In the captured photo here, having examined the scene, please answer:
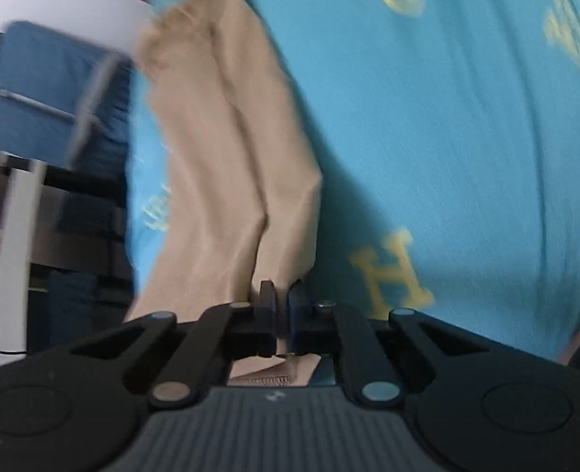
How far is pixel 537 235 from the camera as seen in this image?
0.157 m

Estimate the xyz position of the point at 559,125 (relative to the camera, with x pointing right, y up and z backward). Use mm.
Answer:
(152, 57, -152)

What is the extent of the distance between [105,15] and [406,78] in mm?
1372

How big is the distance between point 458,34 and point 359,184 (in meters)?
0.129

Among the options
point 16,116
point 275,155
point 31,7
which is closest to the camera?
point 275,155

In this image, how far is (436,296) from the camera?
0.637ft

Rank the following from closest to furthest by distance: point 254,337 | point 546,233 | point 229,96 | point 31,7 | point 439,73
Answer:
point 254,337 → point 546,233 → point 439,73 → point 229,96 → point 31,7

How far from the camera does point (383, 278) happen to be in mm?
221

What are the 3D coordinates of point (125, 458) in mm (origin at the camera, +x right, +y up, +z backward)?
(-23, -33, -41)

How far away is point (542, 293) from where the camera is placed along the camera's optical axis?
0.152 m

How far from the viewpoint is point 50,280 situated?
1160 millimetres

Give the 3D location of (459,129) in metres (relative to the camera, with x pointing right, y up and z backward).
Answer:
(0.104, 0.063, -0.195)

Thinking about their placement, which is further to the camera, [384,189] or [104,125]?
[104,125]

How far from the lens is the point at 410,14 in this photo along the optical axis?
227 mm

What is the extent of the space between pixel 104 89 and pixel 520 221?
4.243 ft

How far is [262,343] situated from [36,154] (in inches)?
76.78

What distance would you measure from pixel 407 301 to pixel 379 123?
0.122m

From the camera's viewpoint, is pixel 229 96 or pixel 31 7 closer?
pixel 229 96

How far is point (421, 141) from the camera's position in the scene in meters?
0.213

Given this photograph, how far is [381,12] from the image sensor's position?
246 mm

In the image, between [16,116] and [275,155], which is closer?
[275,155]

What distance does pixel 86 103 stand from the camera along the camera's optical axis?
1157 millimetres

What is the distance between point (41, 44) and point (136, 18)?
0.423m
